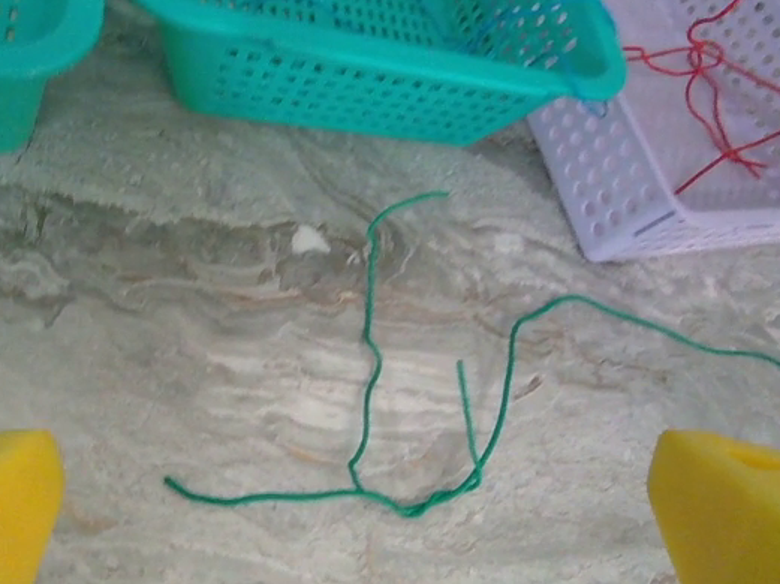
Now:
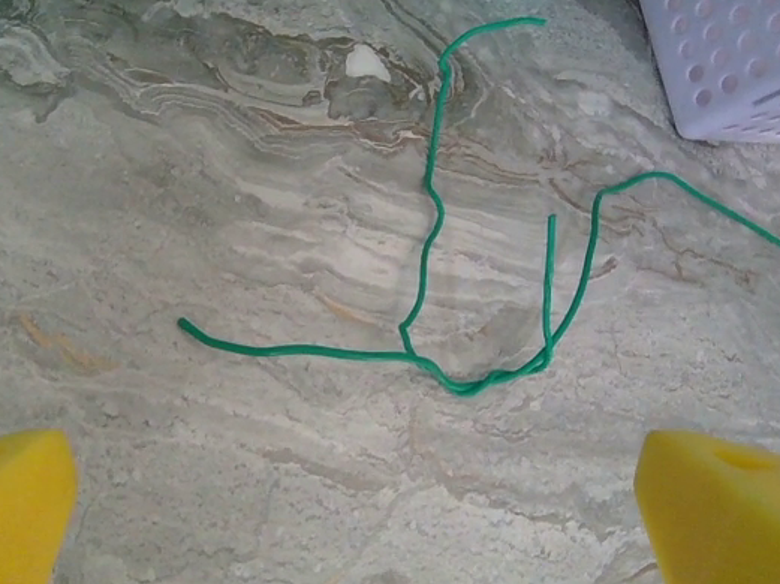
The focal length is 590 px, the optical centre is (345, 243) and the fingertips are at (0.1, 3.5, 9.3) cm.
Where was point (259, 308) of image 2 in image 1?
[232, 460]
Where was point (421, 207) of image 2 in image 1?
[363, 356]
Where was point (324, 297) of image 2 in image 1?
[285, 443]
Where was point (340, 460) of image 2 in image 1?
out of view
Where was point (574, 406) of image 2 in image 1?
[513, 515]
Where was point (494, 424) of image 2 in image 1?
[442, 540]
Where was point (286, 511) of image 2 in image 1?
out of view
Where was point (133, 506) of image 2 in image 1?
out of view
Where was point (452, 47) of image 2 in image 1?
[377, 220]
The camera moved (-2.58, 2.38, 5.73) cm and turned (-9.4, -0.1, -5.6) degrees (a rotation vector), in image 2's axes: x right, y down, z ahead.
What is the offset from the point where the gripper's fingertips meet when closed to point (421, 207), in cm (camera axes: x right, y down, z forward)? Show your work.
Match in image 1: (363, 356)
Lens distortion: small
Corrected for the turn = (363, 356) rotated by (9.4, 0.1, 5.6) degrees = (357, 259)
Shift in x = 357 − 421 = -64 px
Pixels from centre = 357 − 345 = 12 px
Depth = (focal length × move right − pixels from centre × move ahead) / shift = (590 × (-2.58) − 12 × 5.73) / (-64) = (-1522.2 − 68.76) / (-64) = -1590.96 / (-64) = 24.9 cm
Right of the camera = (x − centre x) × depth / focal length = (421 − 345) × 24.9 / 590 = 3.2 cm
Down from the camera = (y − centre y) × depth / focal length = (207 − 243) × 24.9 / 590 = -1.5 cm
Offset = (right, down, depth) − fingertips = (3.2, -1.5, 24.9) − (0.1, 3.5, 9.3) = (3.1, -5.0, 15.6) cm
Between the fingers? no
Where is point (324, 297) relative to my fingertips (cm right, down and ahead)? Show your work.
Match in image 1: (285, 443)
Lens distortion: small
Corrected for the turn = (285, 443) rotated by (9.4, 0.1, 5.6) degrees = (275, 334)
Shift in x = 275 − 324 = -49 px
Pixels from centre = 275 − 345 = -70 px
Depth = (focal length × move right − pixels from centre × move ahead) / shift = (590 × (-2.58) − (-70) × 5.73) / (-49) = (-1522.2 − (-401.1)) / (-49) = -1121.1 / (-49) = 22.9 cm
Right of the camera = (x − centre x) × depth / focal length = (324 − 345) × 22.9 / 590 = -0.8 cm
Down from the camera = (y − centre y) × depth / focal length = (297 − 243) × 22.9 / 590 = 2.1 cm
Offset = (right, down, depth) − fingertips = (-0.8, 2.1, 22.9) − (0.1, 3.5, 9.3) = (-0.9, -1.4, 13.6) cm
Between the fingers? no
